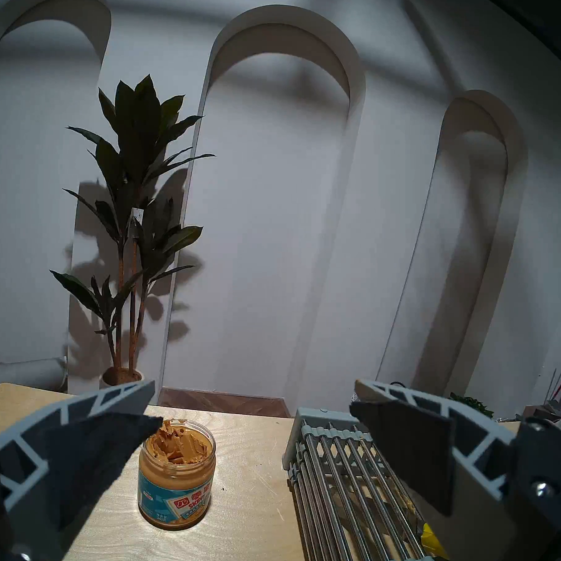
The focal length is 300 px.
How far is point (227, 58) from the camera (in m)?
1.432
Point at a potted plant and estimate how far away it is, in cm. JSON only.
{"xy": [145, 124], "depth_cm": 104.0}
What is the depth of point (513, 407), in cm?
212.2
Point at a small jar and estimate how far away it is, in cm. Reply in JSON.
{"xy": [175, 492], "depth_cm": 25.4}
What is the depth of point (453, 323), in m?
2.052
